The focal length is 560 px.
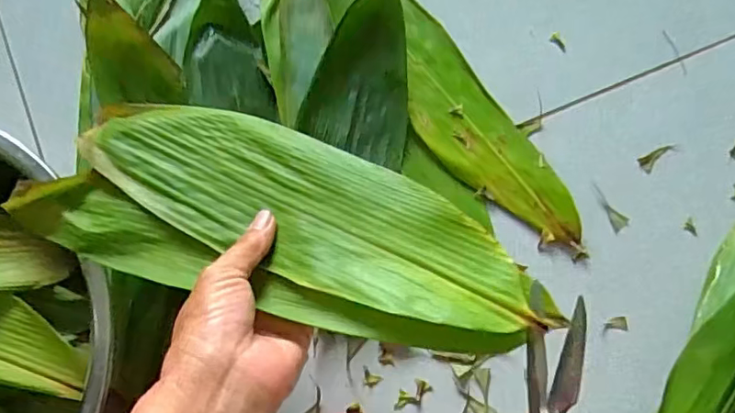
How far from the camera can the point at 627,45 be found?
56.2 centimetres

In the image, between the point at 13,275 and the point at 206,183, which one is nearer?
the point at 206,183

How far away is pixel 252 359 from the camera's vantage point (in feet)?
0.937

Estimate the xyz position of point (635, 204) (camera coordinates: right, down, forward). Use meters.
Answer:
(0.250, -0.002, 0.523)

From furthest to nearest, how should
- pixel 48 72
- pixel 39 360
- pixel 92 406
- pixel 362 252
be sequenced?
pixel 48 72 > pixel 39 360 > pixel 92 406 > pixel 362 252

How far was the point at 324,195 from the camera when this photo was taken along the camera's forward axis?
35.1 centimetres

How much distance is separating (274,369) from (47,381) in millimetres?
221

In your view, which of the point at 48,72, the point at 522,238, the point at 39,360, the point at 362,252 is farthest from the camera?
the point at 48,72

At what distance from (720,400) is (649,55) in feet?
1.075

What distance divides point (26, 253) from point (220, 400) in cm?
26.0

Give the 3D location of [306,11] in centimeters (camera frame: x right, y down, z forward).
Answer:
(-5.8, -18.7, 53.6)

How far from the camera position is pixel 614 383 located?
481 millimetres

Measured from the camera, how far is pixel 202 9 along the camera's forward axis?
0.494 m

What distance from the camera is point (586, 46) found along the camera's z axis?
1.843 ft

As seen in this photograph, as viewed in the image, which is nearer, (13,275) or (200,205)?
(200,205)

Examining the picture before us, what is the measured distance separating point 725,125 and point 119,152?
21.46 inches

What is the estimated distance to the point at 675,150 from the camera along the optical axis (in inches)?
21.14

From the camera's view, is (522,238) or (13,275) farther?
(522,238)

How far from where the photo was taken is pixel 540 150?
53.8 centimetres

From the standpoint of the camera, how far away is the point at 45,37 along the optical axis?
0.594 meters

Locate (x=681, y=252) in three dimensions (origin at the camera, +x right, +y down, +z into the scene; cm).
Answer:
(28.4, 4.2, 50.6)

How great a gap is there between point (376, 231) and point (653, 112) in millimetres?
364

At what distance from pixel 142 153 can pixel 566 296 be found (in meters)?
0.374
